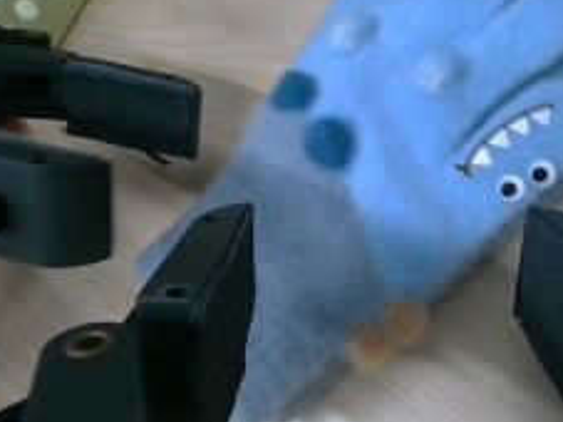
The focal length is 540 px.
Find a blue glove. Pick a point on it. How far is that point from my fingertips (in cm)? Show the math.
Where the fingertips would meet: at (376, 234), depth ≈ 11.2 cm
Blue glove: at (427, 127), depth ≈ 13.3 cm
Forward = object depth - fingertip depth = 13.3 - 11.2 = 2.1 cm
Right of the fingertips ≈ 1.4 cm
Down from the fingertips ≈ -2.5 cm
Distance = sqrt(forward^2 + right^2 + down^2) = sqrt(2.1^2 + 1.4^2 + (-2.5)^2) = 3.6 cm
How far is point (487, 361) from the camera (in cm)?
12.0
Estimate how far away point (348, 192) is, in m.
0.14
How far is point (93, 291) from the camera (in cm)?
19.7
